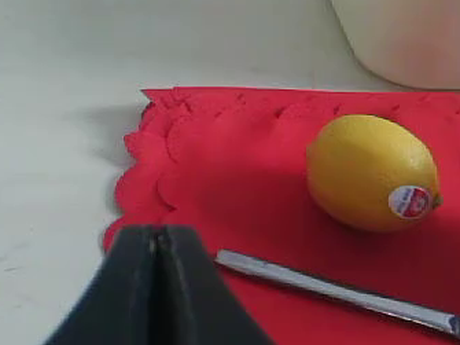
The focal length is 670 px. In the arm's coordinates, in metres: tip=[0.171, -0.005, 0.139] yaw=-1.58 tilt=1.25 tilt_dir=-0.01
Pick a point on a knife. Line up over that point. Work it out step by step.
Knife: pixel (405, 312)
Where the gripper would land: below the picture
Error right in the picture ≈ 0.111 m
Error up in the picture ≈ 0.105 m
Picture right, in the arm's axes = (cos(yaw), sin(yaw)) = (cos(-1.58), sin(-1.58)) = (-0.009, -1.000)
Picture up, in the arm's axes = (-sin(yaw), cos(yaw)) = (1.000, -0.009)
Move = error right * picture right + error up * picture up = 0.111 * (-0.009, -1.000) + 0.105 * (1.000, -0.009) = (0.104, -0.112) m
Goal = tip + move = (0.171, -0.005) + (0.104, -0.112) = (0.275, -0.117) m
Distance to move = sqrt(0.104^2 + (-0.112)^2) = 0.153 m
Lined up before moving (within 0.02 m)? 0.153 >= 0.02, so no
